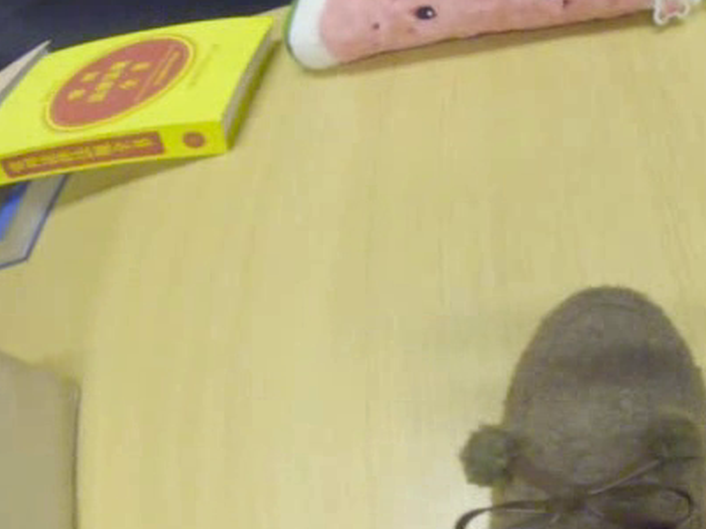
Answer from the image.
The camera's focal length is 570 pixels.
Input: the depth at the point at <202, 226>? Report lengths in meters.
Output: 0.389 m
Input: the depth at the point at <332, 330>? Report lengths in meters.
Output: 0.296 m
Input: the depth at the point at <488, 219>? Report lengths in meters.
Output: 0.311 m
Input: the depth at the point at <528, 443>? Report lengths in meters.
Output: 0.167 m
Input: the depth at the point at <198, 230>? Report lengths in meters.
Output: 0.388 m
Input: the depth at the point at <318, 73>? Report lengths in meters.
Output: 0.477 m
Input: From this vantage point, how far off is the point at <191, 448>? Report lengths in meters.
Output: 0.282 m
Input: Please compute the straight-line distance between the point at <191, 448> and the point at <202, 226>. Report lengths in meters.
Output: 0.173 m
